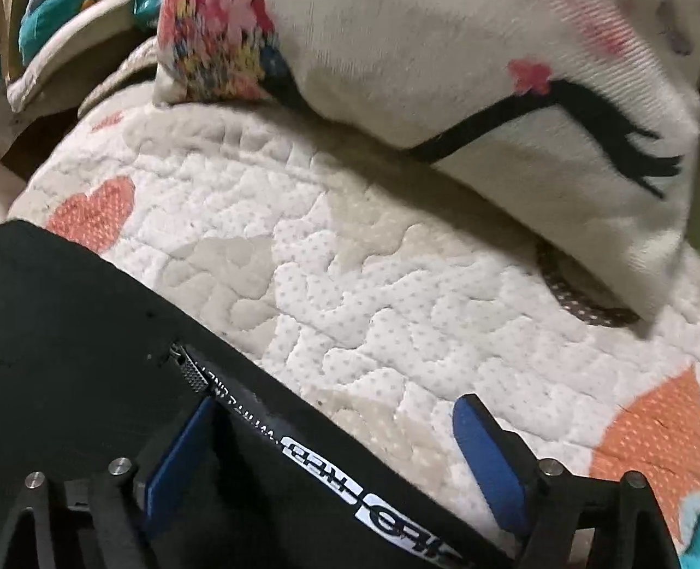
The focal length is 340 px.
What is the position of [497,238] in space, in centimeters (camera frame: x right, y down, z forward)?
(7.1, -2.3, 15.0)

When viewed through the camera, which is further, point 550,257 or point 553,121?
point 550,257

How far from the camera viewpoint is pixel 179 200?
17.4 centimetres

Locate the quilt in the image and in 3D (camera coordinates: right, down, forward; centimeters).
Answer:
[384, 277], at (1.5, -0.3, 14.7)

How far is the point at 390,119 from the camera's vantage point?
0.128 metres

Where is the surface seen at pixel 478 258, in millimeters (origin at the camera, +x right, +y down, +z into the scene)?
(59, -13, 148)

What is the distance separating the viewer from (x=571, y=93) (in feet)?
0.277

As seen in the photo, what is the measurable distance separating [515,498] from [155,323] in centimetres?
14.2

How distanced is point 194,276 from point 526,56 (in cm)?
17.0

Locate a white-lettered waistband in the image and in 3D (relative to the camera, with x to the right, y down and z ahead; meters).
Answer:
(379, 507), at (0.010, 0.068, 0.087)

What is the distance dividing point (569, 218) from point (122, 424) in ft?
0.644

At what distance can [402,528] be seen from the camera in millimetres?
84

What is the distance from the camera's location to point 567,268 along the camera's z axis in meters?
0.138

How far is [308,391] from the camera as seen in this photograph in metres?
0.123

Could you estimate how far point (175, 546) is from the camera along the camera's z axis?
8.3 centimetres

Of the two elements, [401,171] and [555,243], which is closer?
[555,243]

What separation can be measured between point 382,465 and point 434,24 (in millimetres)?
151

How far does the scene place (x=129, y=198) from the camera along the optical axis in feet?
0.582

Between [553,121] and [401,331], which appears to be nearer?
[553,121]
